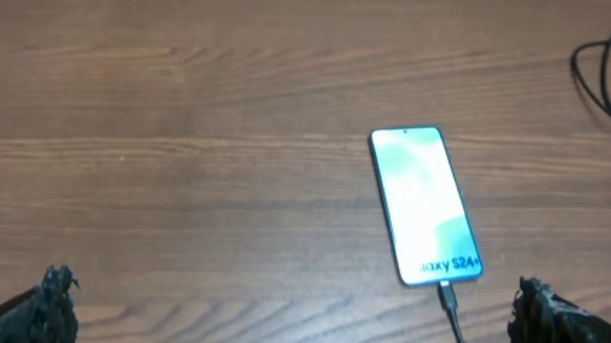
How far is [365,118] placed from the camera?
0.489 m

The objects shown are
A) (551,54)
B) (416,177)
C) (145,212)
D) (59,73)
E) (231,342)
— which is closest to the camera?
(231,342)

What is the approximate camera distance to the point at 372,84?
0.513 meters

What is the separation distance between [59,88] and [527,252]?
492 millimetres

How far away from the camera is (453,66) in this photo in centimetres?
53.6

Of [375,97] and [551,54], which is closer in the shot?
[375,97]

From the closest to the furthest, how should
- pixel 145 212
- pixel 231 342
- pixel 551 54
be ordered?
1. pixel 231 342
2. pixel 145 212
3. pixel 551 54

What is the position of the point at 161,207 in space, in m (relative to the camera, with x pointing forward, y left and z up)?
(0.423, 0.131, -0.032)

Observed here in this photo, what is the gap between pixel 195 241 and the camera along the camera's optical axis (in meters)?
0.410

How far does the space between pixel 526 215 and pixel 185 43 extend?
403mm

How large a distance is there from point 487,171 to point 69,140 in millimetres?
418

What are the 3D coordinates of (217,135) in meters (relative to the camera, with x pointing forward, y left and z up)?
(0.464, 0.089, 0.036)

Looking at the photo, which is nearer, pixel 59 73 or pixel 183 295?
pixel 183 295

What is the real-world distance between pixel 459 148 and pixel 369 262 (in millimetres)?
161

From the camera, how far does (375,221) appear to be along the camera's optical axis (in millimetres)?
434

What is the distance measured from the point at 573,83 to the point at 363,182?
295 millimetres

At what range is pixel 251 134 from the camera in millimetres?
468

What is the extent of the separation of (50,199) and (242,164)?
0.177 metres

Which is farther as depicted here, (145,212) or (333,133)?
(333,133)

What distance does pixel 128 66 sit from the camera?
496 mm

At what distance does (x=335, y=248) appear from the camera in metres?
0.419

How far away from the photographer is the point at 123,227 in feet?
1.349

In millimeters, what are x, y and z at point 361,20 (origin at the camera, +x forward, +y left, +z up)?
(561, -68, 186)
